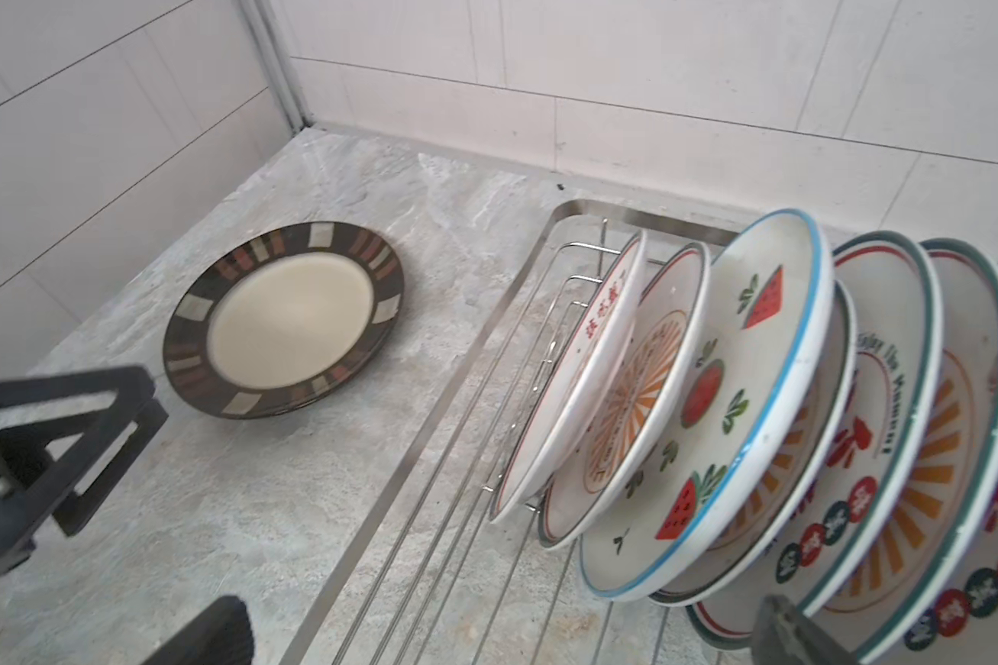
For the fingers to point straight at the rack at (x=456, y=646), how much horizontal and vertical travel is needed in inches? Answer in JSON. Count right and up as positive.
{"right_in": -0.7, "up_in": -8.5}

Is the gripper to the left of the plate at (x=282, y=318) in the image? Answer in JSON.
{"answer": false}

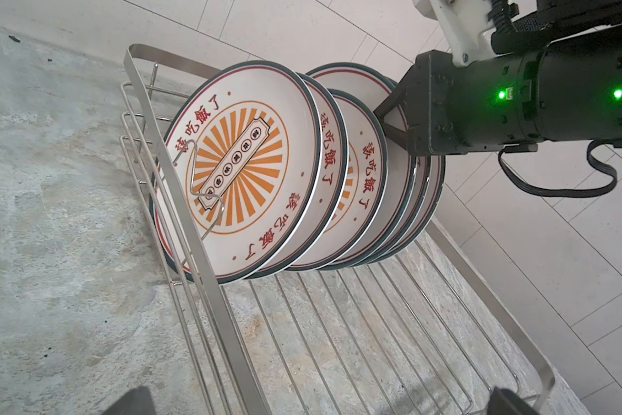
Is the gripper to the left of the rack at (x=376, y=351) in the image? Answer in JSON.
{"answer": true}

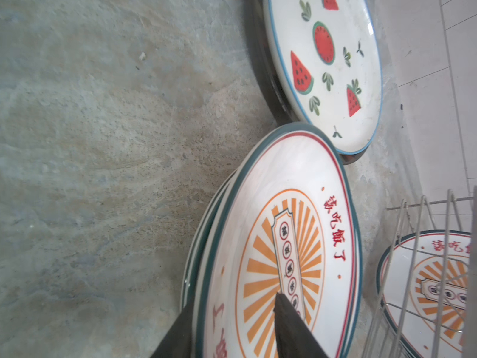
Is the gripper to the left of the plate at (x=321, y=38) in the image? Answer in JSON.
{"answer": true}

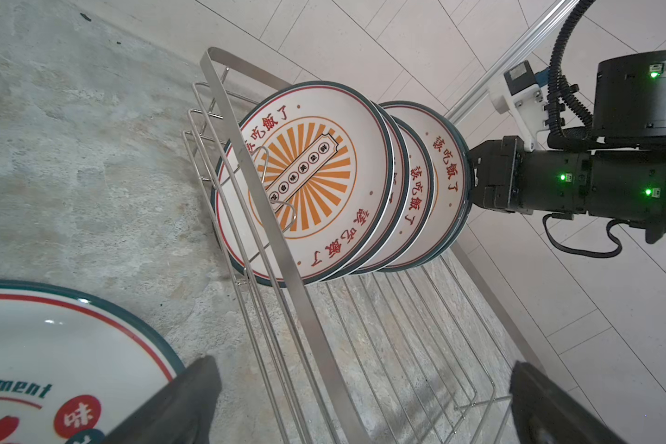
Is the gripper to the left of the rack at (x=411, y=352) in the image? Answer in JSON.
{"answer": true}

